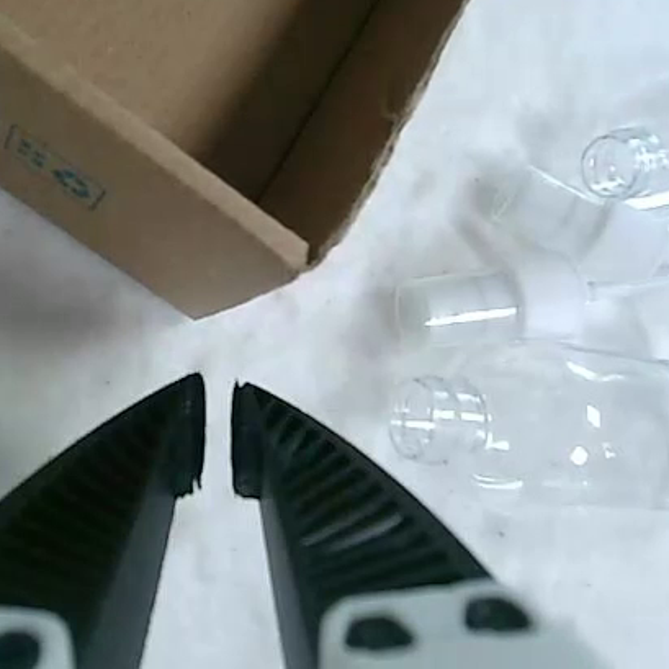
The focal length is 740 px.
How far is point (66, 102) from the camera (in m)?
0.119
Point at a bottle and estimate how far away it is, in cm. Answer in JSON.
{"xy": [558, 424], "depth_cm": 21.0}
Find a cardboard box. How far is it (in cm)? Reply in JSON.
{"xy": [184, 67], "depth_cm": 18.6}
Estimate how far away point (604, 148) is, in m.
0.233
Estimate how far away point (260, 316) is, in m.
0.192
